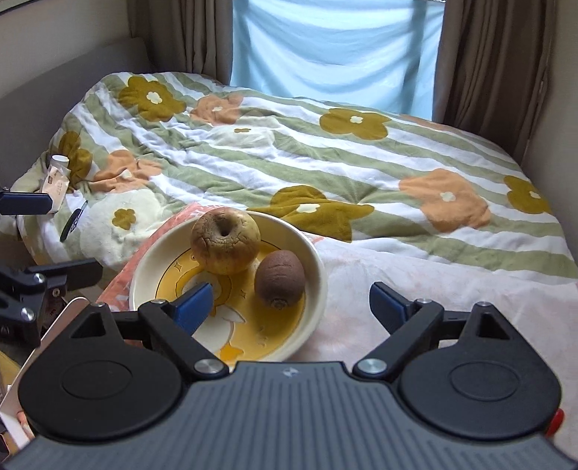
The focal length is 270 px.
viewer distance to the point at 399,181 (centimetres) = 75
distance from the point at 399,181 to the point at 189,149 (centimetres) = 69
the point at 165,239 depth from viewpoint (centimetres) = 30
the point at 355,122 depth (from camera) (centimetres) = 96
